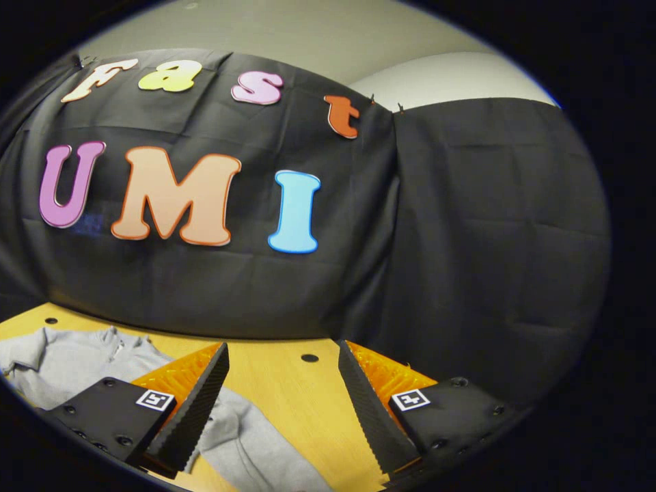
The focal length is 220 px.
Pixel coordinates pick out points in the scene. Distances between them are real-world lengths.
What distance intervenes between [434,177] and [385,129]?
0.443 m

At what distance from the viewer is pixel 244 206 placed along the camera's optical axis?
24.56 inches

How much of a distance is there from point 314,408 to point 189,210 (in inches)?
25.91

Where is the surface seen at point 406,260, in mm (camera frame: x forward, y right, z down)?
(882, 334, 64)

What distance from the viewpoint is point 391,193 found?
0.988 m

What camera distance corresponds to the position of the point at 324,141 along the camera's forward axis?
2.678 feet

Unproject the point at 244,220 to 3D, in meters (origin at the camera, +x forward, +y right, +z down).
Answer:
(0.624, -0.248, -0.090)

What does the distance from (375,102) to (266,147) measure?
0.879m

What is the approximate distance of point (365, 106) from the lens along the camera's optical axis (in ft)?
3.284

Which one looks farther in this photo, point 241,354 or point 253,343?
point 253,343

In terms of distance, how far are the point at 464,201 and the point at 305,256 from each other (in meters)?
0.674

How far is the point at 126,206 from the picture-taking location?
0.413 m

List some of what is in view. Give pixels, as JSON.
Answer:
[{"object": "sleeve", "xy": [251, 445]}]

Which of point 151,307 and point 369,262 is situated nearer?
point 151,307

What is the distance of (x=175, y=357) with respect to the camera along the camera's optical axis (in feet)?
1.280

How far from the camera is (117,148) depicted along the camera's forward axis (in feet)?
1.215

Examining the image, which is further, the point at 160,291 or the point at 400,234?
the point at 400,234

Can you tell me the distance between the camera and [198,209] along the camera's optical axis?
0.542 m
